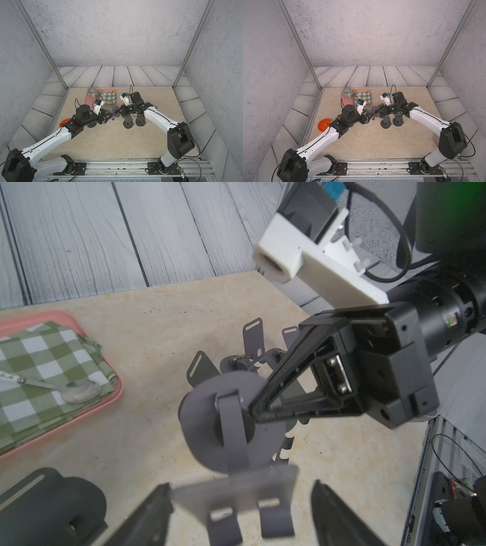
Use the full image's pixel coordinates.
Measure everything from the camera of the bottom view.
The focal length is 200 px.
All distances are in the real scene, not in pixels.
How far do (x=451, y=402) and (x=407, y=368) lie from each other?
70.2cm

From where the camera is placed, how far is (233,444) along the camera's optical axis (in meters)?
0.13

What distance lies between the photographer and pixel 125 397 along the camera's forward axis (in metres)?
0.32

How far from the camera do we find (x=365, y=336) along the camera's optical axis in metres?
0.13

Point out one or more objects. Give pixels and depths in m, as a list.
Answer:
- spoon (80, 391): 0.279 m

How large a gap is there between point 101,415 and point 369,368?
332 millimetres

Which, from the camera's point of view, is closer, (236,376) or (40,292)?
(236,376)

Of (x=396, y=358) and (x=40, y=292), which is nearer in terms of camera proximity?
(x=396, y=358)

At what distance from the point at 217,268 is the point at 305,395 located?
2.001 ft

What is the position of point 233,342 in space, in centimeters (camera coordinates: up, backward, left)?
(4.7, -49.4, 2.4)

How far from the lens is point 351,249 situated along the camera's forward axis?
14.9 cm

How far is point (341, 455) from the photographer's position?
400 mm

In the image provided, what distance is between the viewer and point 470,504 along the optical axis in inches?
13.29

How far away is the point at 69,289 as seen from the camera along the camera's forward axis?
414mm

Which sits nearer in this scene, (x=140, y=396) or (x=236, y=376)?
(x=236, y=376)

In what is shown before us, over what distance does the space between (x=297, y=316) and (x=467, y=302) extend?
57.1 cm

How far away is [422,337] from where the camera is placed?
0.11 m

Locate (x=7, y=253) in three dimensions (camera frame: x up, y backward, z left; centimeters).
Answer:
(17.0, -33.2, 38.9)
